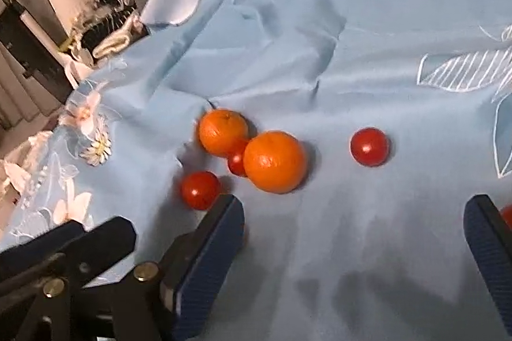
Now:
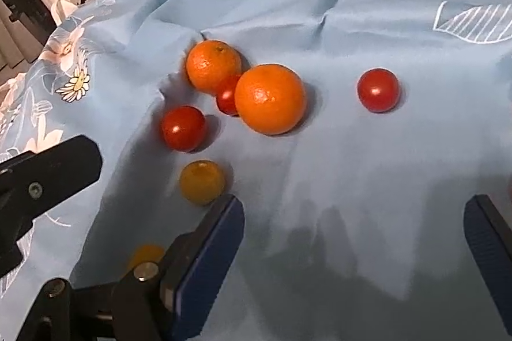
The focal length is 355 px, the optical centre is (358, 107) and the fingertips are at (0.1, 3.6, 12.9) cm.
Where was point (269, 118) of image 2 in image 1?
[275, 179]
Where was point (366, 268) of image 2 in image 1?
[369, 303]
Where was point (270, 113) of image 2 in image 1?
[275, 175]
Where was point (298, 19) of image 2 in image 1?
[295, 85]
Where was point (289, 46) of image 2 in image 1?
[290, 109]
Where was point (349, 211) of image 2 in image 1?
[351, 256]
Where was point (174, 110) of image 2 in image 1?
[192, 176]
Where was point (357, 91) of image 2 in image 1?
[351, 150]
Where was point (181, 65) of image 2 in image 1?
[194, 133]
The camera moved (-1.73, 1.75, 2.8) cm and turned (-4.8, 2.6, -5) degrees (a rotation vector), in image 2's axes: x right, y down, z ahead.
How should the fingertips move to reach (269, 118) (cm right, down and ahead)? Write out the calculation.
Match in image 1: (275, 179)
Lens distortion: too large to triangulate
Estimated depth ~ 20.4 cm
Right of the camera = (x - centre x) * depth / focal length = (269 - 358) * 20.4 / 355 = -5.1 cm
Down from the camera = (y - centre y) * depth / focal length = (118 - 107) * 20.4 / 355 = 0.6 cm
Offset = (right, down, depth) - fingertips = (-5.1, 0.6, 20.4) - (0.1, 3.6, 12.9) = (-5.2, -3.0, 7.5) cm
Between the fingers? no
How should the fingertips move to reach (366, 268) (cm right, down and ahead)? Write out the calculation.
Match in image 1: (369, 303)
Lens distortion: too large to triangulate
Estimated depth ~ 15.7 cm
Right of the camera ~ 0.4 cm
Down from the camera ~ 7.7 cm
Offset = (right, down, depth) - fingertips = (0.4, 7.7, 15.7) - (0.1, 3.6, 12.9) = (0.3, 4.1, 2.8) cm
Between the fingers? no
